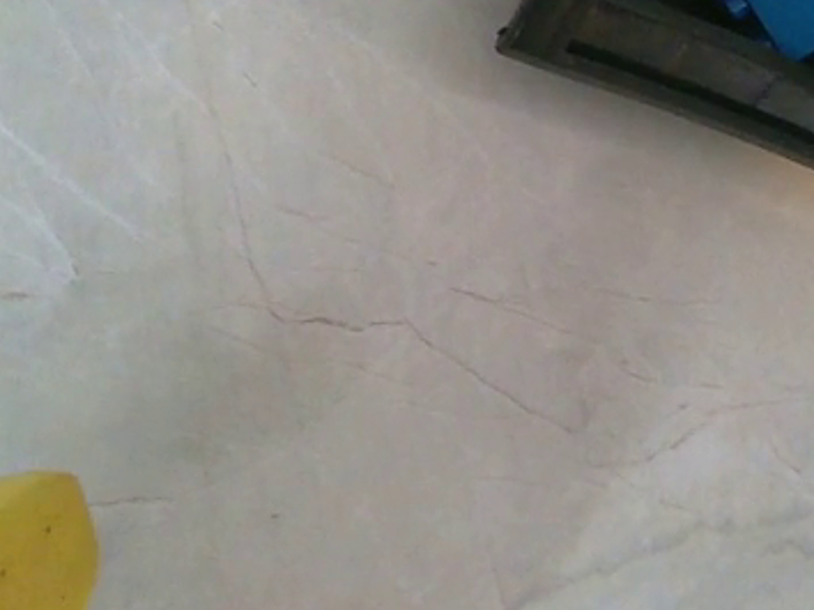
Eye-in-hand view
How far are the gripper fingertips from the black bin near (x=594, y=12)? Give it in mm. 154
